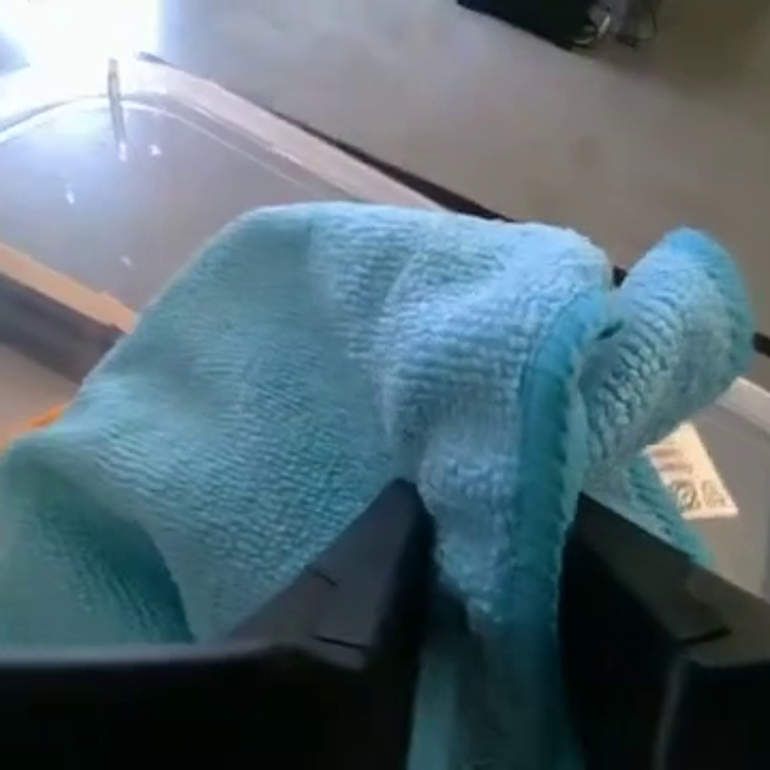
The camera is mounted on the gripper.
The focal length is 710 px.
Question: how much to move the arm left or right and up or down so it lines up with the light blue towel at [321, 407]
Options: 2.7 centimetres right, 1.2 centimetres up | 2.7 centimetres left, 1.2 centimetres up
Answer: 2.7 centimetres left, 1.2 centimetres up

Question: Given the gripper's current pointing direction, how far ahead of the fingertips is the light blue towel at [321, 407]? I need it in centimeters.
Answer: 1.3 centimetres

